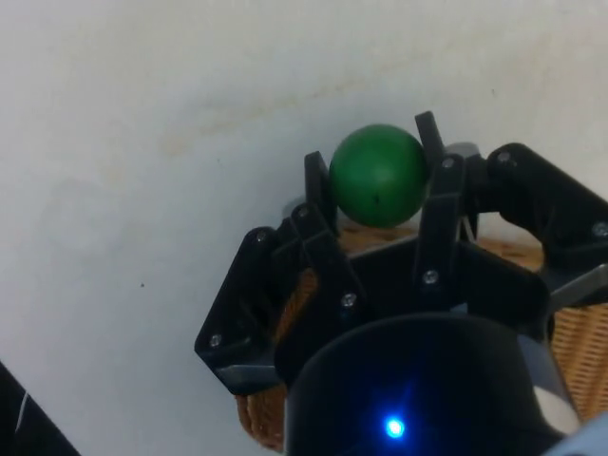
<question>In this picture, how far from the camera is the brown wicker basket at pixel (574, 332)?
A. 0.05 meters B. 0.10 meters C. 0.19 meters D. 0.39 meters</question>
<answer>D</answer>
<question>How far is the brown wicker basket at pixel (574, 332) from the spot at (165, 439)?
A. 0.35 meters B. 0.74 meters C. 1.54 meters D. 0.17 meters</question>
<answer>A</answer>
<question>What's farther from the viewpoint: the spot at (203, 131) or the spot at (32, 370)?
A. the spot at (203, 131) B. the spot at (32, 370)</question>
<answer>B</answer>
